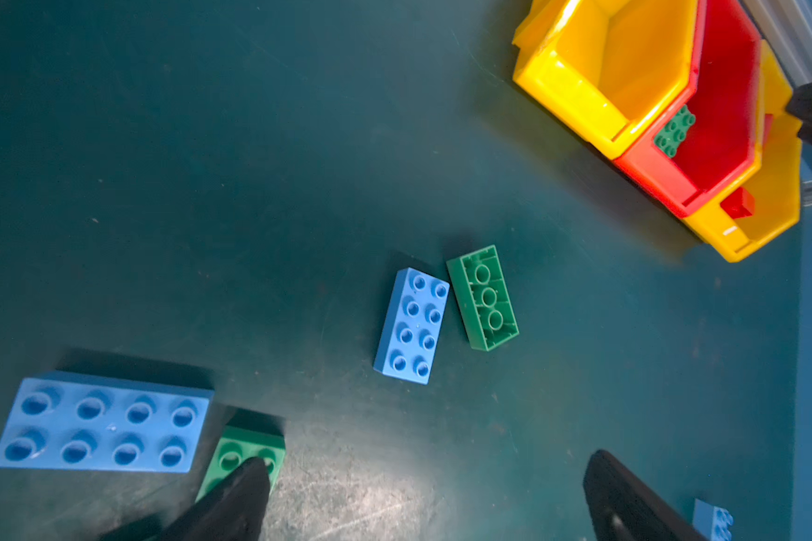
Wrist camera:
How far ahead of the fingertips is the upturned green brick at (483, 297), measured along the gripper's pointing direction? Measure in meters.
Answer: Estimated 0.141 m.
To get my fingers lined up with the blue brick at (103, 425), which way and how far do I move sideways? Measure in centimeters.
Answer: From here, 13.5 cm left.
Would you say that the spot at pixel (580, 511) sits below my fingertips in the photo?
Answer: Yes.
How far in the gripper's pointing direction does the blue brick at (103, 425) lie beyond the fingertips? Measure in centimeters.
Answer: 3.5 cm or so.
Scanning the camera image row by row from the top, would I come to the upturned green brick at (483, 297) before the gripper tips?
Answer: Yes.
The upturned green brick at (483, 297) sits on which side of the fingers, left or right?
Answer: That's right.
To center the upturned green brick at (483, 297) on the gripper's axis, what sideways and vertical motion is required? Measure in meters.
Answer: The gripper should go 0.048 m right and 0.023 m down.
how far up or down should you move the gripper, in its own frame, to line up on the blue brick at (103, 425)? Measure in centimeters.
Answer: The up/down offset of the blue brick at (103, 425) from the tool axis, in the tool frame, is 2.1 cm down.
